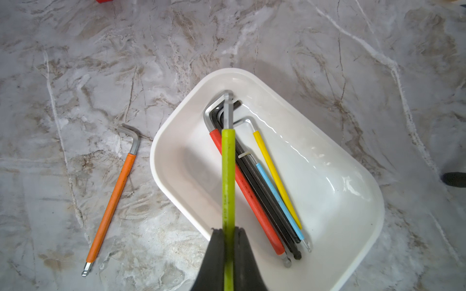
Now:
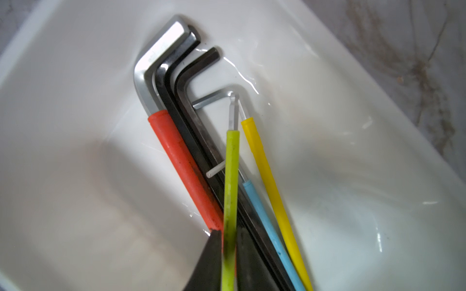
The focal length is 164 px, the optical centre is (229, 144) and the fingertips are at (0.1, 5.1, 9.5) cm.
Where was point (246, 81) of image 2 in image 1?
[254, 114]
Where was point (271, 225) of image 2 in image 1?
[272, 185]
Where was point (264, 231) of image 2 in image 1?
[268, 188]
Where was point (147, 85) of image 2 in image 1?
[210, 118]
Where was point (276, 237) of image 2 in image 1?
[275, 191]
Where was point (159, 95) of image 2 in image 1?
[214, 122]
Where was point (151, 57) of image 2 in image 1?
[213, 106]
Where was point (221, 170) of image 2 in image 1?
[244, 156]
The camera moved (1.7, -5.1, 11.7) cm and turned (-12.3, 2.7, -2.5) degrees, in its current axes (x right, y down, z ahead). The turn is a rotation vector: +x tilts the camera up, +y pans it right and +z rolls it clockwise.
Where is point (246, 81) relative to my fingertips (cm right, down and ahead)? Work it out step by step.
Match in image 1: (254, 114)
Lens distortion: small
With the camera's turn undone = (254, 114) rotated by (12.3, -2.7, 2.5) degrees = (250, 77)
Shift in x = 250 - 246 = 4 px, too small to triangulate
Depth: about 11.7 cm
Right of the camera: about 1.2 cm
Down from the camera: about -4.2 cm
From the fingertips = (right, down, depth) - fingertips = (1.2, -4.2, 11.7) - (0.1, 5.1, 9.5) = (1.1, -9.3, 2.2) cm
Would the fingertips close on that exact spot? no
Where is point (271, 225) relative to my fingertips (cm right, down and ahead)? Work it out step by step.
Match in image 1: (272, 185)
Lens distortion: small
With the camera's turn undone = (272, 185) rotated by (12.3, -2.7, 2.5) degrees = (262, 150)
Shift in y = 150 - 225 = -75 px
Pixels from centre = 150 - 144 = 6 px
Depth = (focal length * move down - pixels from centre * move ahead) / shift = (164 * (-5.1) - 6 * 11.7) / (-75) = (-836.4 - 70.2) / (-75) = -906.6 / (-75) = 12.1 cm
Right of the camera: about 3.1 cm
Down from the camera: about 5.6 cm
From the fingertips = (right, down, depth) - fingertips = (3.1, 5.6, 12.1) - (0.1, 5.1, 9.5) = (3.0, 0.5, 2.6) cm
Would the fingertips close on that exact spot? no
